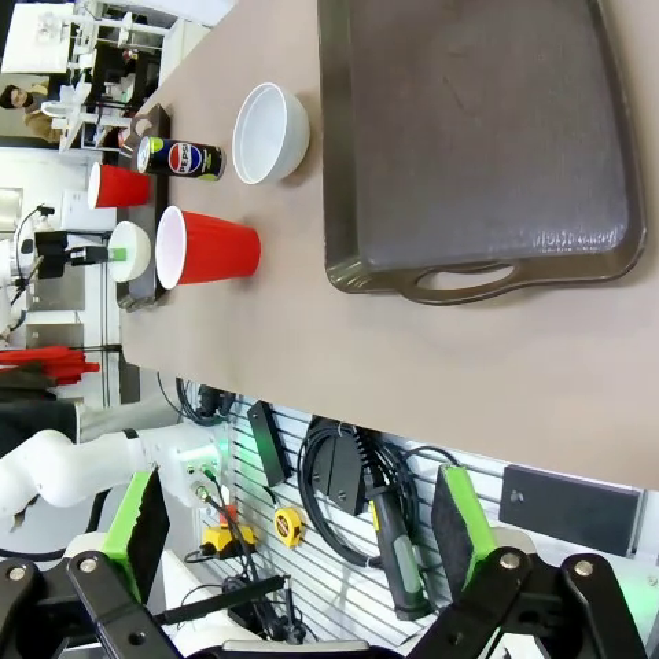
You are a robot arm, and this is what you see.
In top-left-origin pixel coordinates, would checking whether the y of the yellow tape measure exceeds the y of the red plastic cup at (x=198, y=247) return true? yes
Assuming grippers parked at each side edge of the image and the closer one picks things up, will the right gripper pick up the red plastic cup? no
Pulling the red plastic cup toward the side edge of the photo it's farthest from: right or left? right
